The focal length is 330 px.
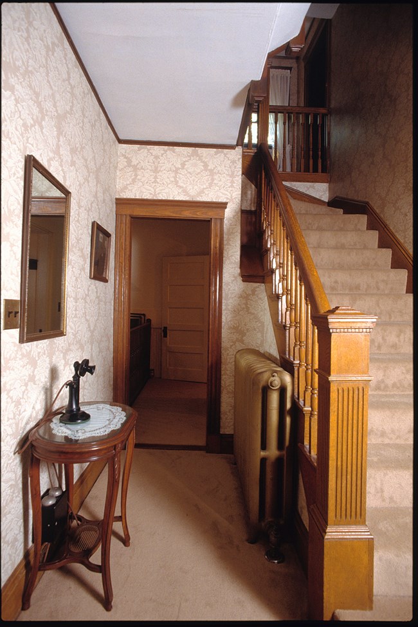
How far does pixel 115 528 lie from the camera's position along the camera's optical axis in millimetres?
2021

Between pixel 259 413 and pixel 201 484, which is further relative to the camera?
pixel 201 484

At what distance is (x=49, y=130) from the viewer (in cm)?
166

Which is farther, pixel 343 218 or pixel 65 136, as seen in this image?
pixel 343 218

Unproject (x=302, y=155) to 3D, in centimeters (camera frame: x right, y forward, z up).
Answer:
(130, 454, 219)

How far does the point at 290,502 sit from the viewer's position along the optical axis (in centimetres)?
190

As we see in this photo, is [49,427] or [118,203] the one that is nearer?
[49,427]

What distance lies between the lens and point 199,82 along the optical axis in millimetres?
2260

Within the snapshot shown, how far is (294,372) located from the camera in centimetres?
198

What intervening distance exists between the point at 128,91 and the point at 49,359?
1989mm

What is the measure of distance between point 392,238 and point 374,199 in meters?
0.56

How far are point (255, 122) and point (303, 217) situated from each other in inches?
170

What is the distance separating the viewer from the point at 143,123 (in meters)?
2.82

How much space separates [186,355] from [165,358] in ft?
1.40

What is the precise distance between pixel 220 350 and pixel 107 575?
1957 mm

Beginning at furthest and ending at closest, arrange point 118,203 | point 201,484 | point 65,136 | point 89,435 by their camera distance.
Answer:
point 118,203
point 201,484
point 65,136
point 89,435

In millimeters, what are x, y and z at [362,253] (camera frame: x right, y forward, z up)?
(1451, 3090, 572)

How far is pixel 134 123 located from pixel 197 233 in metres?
3.52

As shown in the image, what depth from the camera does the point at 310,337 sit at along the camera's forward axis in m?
2.05

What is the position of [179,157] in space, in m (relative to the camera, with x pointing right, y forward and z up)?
(-0.28, 3.15, 1.50)

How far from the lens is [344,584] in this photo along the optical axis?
1348 millimetres

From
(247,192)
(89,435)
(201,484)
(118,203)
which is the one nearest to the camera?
(89,435)

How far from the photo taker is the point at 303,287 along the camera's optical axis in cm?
188
